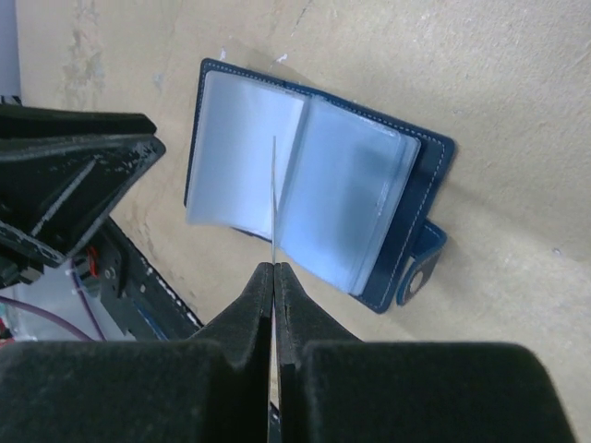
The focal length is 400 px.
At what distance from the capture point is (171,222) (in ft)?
1.188

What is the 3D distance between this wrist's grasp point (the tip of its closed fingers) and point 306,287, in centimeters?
12.0

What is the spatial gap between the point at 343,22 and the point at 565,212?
0.444 feet

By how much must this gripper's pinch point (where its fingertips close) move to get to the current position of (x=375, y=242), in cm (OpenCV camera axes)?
(5.0, -0.7, 6.2)

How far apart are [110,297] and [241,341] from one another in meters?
0.457

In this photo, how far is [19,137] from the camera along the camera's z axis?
20.2 centimetres

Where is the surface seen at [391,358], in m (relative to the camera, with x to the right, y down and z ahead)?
(0.008, 0.011, 0.033)

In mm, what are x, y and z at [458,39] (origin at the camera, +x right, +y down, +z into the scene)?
(69, -77, 173)

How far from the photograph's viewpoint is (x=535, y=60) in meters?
0.158

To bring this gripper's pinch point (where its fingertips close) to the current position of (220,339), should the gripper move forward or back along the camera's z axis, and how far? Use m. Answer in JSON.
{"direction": "back", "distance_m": 0.072}

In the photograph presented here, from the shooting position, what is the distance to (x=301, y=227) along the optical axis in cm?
23.7

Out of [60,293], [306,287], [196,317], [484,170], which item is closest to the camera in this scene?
[484,170]

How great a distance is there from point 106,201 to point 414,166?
0.161 meters

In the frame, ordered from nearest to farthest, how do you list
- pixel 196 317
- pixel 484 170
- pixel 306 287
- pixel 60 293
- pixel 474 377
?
pixel 474 377
pixel 484 170
pixel 306 287
pixel 196 317
pixel 60 293

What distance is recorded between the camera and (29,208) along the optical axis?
0.194 meters

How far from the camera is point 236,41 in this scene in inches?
10.13

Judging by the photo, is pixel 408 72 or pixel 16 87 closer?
pixel 408 72

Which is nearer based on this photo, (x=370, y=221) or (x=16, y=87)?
(x=370, y=221)

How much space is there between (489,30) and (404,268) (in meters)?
0.113

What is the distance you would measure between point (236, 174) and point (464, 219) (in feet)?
0.434

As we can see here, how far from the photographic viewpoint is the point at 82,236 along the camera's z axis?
0.689 feet

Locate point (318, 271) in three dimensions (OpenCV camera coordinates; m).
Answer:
(0.013, 0.030, 0.238)

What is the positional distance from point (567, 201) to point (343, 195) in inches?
3.83

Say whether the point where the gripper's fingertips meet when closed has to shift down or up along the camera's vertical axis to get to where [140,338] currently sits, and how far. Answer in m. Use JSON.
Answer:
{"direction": "down", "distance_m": 0.115}

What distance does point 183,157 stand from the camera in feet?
1.066

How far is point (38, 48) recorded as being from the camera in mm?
477

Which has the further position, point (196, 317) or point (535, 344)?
point (196, 317)
